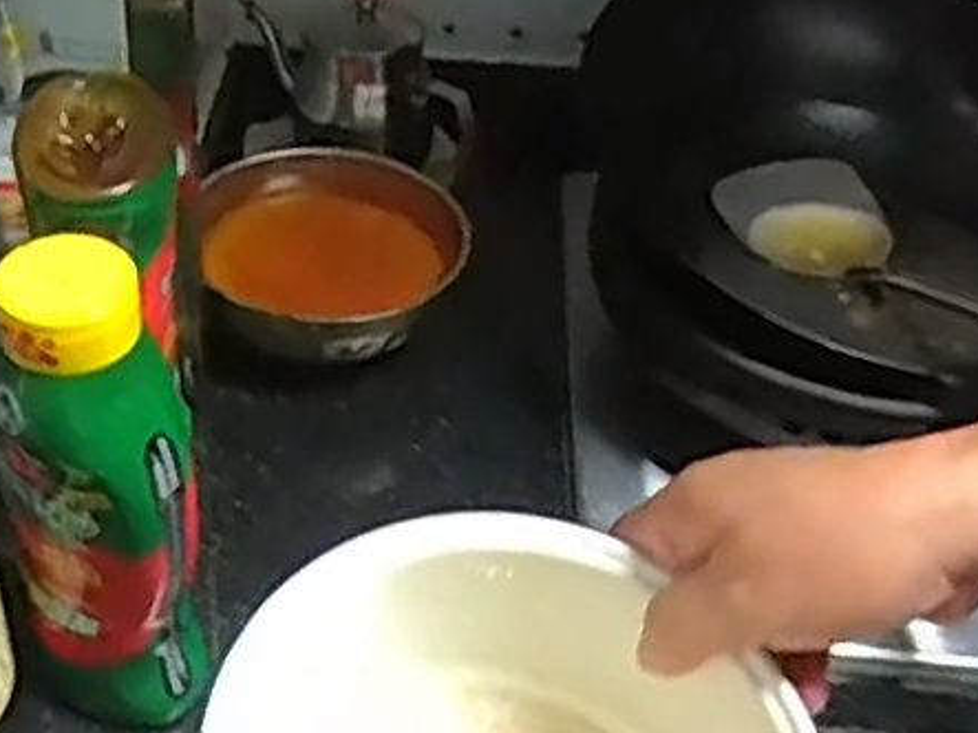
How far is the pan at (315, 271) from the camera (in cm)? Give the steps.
Endpoints: (196, 246), (471, 246)
Real size ≈ 16.9 cm
Size in the image = 471 - 196 = 275 px
Focal length ≈ 1320 px
Depth = focal length × real size / size in the image = 1320 × 16.9 / 275 = 81.1 cm
